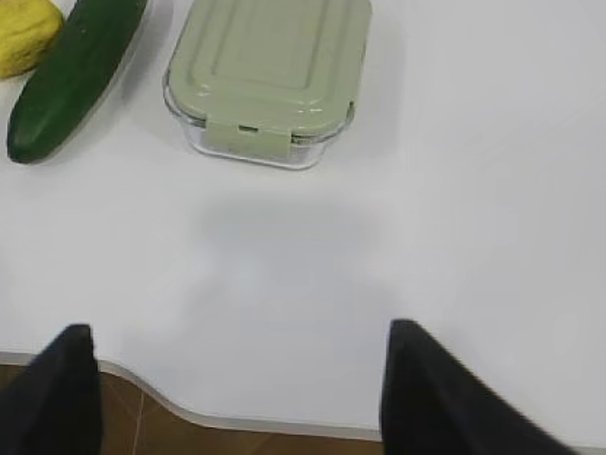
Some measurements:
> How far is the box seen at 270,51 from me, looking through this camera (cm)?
Measured from the camera, the box seen at 270,51 is 39.4 centimeters away.
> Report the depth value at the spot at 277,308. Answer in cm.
Looking through the camera, the spot at 277,308 is about 37.0 centimeters away.
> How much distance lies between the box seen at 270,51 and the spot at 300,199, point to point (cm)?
The direct distance between the box seen at 270,51 and the spot at 300,199 works out to 8.4 centimeters.
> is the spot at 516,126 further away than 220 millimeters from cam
yep
